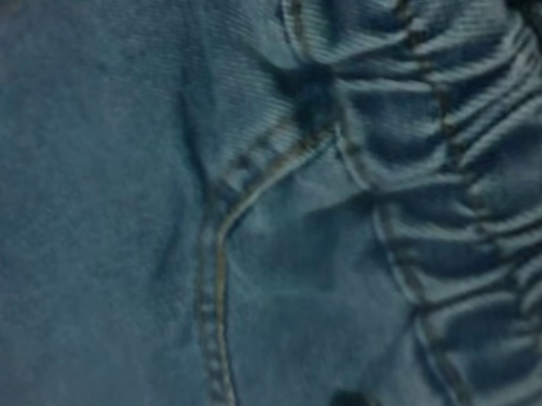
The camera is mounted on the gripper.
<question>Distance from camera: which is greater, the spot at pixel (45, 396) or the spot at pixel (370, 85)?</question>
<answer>the spot at pixel (45, 396)</answer>
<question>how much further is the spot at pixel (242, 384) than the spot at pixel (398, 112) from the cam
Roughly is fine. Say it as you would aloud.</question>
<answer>five centimetres</answer>
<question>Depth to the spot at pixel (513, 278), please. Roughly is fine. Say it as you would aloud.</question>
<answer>fourteen centimetres</answer>
